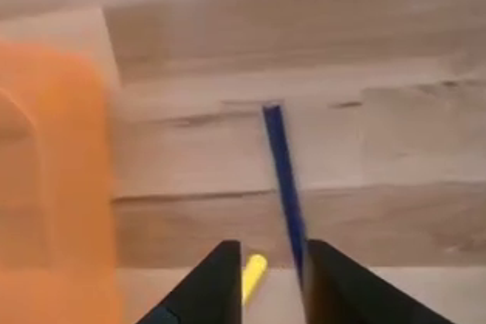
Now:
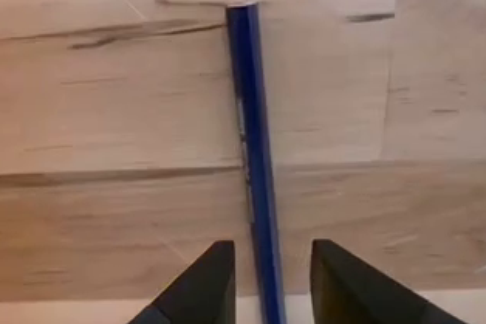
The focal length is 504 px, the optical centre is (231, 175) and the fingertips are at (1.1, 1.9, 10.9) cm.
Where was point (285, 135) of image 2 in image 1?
[304, 172]
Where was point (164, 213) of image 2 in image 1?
[235, 217]
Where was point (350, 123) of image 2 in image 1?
[343, 164]
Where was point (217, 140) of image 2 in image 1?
[264, 175]
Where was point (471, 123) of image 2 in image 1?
[420, 161]
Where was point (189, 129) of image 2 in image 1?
[247, 169]
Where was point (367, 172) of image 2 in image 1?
[356, 192]
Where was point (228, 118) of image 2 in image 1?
[269, 163]
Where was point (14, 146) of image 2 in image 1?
[147, 180]
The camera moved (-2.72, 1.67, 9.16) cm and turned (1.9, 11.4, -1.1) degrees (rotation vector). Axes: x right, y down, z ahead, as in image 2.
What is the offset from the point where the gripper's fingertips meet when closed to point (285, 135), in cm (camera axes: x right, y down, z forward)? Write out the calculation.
In image 1: (304, 172)
Lens distortion: small
Without the rotation = (304, 172) rotated by (-1.9, -11.4, 1.1) degrees = (203, 189)
Disparity in x = 203 - 285 = -82 px
Pixels from centre = 203 - 231 = -28 px
Depth = (focal length · move right - pixels from centre · move ahead) / disparity = (504 · (-2.72) - (-28) · 9.16) / (-82) = (-1370.88 - (-256.48)) / (-82) = -1114.4 / (-82) = 13.6 cm
Right of the camera = (x - centre x) · depth / focal length = (285 - 231) · 13.6 / 504 = 1.5 cm
Down from the camera = (y - centre y) · depth / focal length = (135 - 175) · 13.6 / 504 = -1.1 cm
Offset = (right, down, depth) - fingertips = (1.5, -1.1, 13.6) - (1.1, 1.9, 10.9) = (0.4, -3.0, 2.7) cm
Is that point where the fingertips would close? no
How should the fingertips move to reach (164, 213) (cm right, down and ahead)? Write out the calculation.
In image 1: (235, 217)
Lens distortion: small
Without the rotation = (235, 217) rotated by (-1.9, -11.4, 1.1) degrees = (132, 234)
Disparity in x = 132 - 164 = -32 px
Pixels from centre = 132 - 231 = -99 px
Depth = (focal length · move right - pixels from centre · move ahead) / disparity = (504 · (-2.72) - (-99) · 9.16) / (-32) = (-1370.88 - (-906.84)) / (-32) = -464.04 / (-32) = 14.5 cm
Right of the camera = (x - centre x) · depth / focal length = (164 - 231) · 14.5 / 504 = -1.9 cm
Down from the camera = (y - centre y) · depth / focal length = (213 - 175) · 14.5 / 504 = 1.1 cm
Offset = (right, down, depth) - fingertips = (-1.9, 1.1, 14.5) - (1.1, 1.9, 10.9) = (-3.0, -0.8, 3.6) cm
Is that point where the fingertips would close? no
